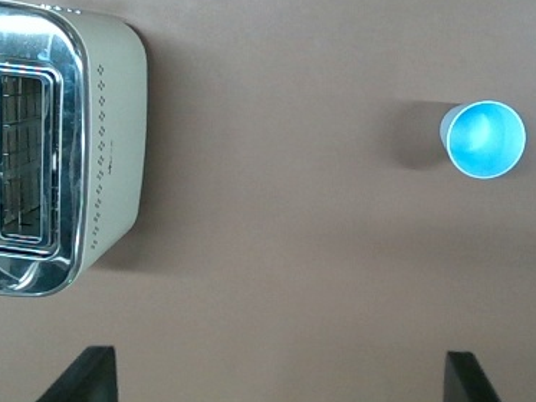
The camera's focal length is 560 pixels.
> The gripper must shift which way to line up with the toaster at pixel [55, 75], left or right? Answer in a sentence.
That's left.
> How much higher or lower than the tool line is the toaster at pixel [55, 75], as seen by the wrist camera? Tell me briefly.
Roughly 114 mm up.
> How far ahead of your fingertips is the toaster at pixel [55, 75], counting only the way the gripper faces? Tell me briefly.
About 290 mm.
